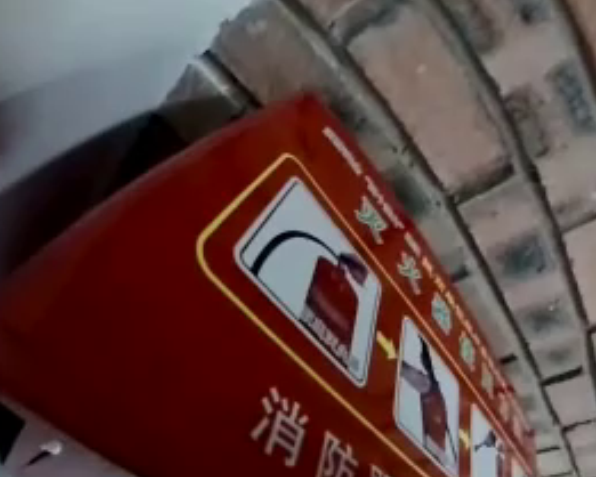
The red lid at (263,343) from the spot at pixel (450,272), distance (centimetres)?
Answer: roughly 21.9 centimetres
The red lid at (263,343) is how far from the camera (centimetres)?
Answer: roughly 8.9 centimetres
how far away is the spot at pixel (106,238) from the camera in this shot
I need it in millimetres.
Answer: roughly 75 millimetres
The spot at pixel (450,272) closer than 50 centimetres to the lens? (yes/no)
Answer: yes
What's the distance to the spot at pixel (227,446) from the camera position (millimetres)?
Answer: roughly 67 millimetres
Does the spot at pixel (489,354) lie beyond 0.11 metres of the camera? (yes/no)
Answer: yes
